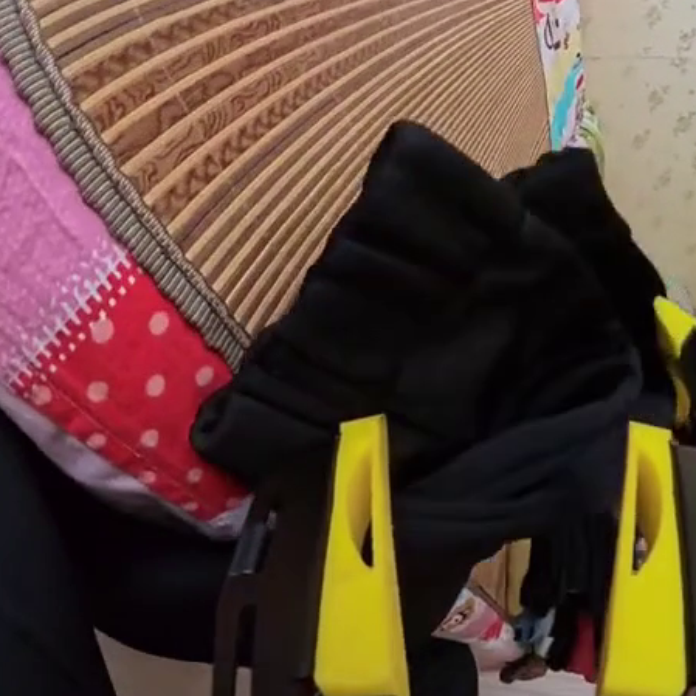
Q: What's the range from the camera to the spot at <227, 358>?
[A] 19.5 cm
[B] 39.7 cm
[C] 165.1 cm
[D] 81.0 cm
A: [A] 19.5 cm
Q: Need the farther of the spot at <208, 382> and the spot at <320, 216> from the camera.
[A] the spot at <208, 382>
[B] the spot at <320, 216>
A: [B] the spot at <320, 216>
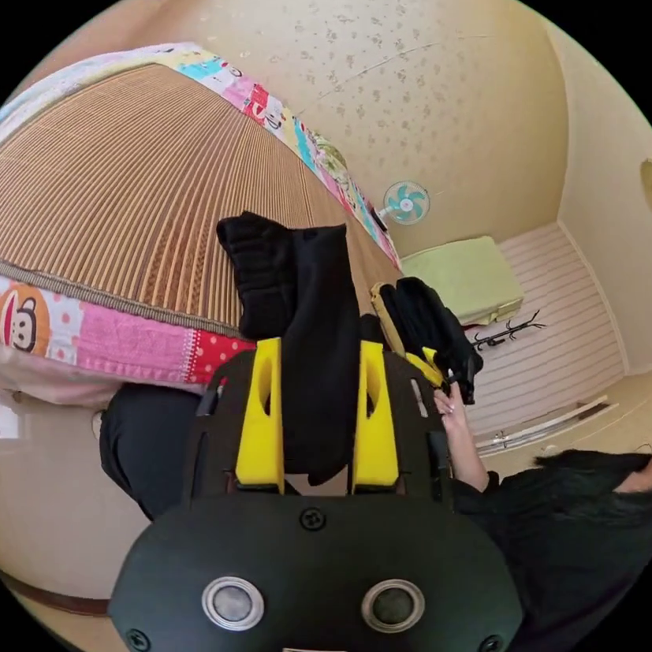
Q: What's the range from the camera to the spot at <161, 255>?
[A] 22.4 cm
[B] 10.6 cm
A: [A] 22.4 cm
Q: Need the farther of the spot at <486, 239> and the spot at <344, 148> from the camera.
[A] the spot at <486, 239>
[B] the spot at <344, 148>
A: [A] the spot at <486, 239>
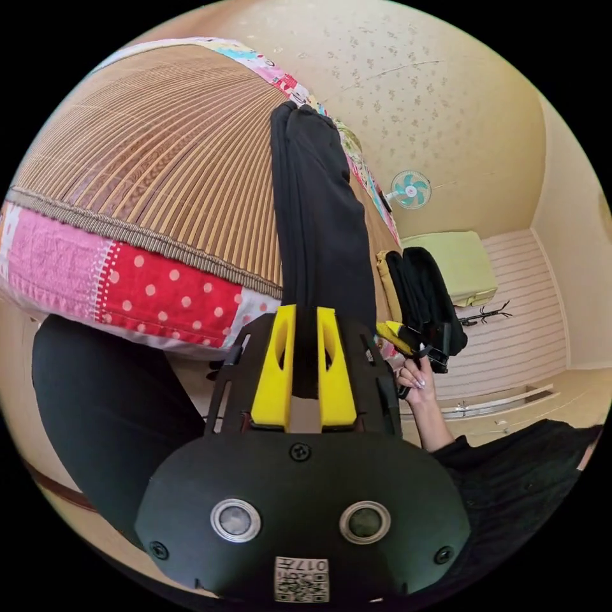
Q: What's the range from the camera to the spot at <420, 275>?
[A] 58.7 cm
[B] 20.7 cm
[C] 34.9 cm
A: [A] 58.7 cm
Q: Need the farther of the spot at <243, 197> and the spot at <393, 200> from the camera.
[A] the spot at <243, 197>
[B] the spot at <393, 200>
A: [B] the spot at <393, 200>
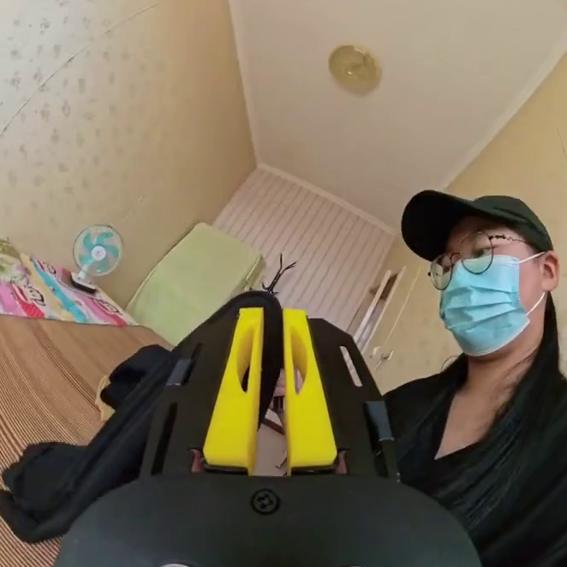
Q: What's the range from the camera to the spot at <182, 307>?
[A] 210.3 cm
[B] 477.9 cm
[C] 317.0 cm
A: [A] 210.3 cm
Q: Need the farther of the spot at <288, 206> and the spot at <158, 285> from the camera.
[A] the spot at <158, 285>
[B] the spot at <288, 206>
A: [B] the spot at <288, 206>
